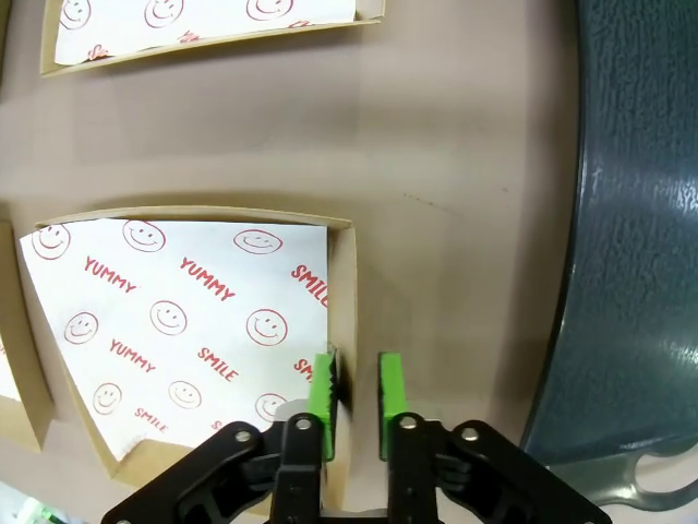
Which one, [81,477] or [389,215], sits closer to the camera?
[389,215]

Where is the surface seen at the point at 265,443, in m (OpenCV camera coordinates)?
(-0.023, 0.047, 0.100)

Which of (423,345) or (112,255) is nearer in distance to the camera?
(112,255)

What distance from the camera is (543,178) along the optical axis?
0.466 feet

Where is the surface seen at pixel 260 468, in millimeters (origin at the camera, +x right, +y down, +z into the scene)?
(-24, 54, 97)

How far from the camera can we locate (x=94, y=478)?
0.702 feet

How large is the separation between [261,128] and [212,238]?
0.150ft

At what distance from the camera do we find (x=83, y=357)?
15.0cm

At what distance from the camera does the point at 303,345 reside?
0.553 ft

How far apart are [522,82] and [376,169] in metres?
0.068

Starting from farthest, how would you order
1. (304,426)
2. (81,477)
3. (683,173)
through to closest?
(81,477) > (683,173) > (304,426)

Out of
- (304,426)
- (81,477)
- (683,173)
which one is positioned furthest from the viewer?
(81,477)

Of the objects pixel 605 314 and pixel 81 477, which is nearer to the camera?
pixel 605 314

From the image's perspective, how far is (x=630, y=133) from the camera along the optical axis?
12.7 cm

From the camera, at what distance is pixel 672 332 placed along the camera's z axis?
15.4 centimetres

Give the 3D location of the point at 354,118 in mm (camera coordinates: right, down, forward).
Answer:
(2, -57, 139)

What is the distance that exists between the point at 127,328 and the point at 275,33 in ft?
0.456

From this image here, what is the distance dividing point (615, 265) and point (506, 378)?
0.236 feet

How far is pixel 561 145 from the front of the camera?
13.8 centimetres

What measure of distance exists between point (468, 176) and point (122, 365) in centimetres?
17.7

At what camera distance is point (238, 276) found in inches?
6.07

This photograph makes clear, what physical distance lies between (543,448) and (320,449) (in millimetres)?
146

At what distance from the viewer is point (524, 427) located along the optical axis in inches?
7.04
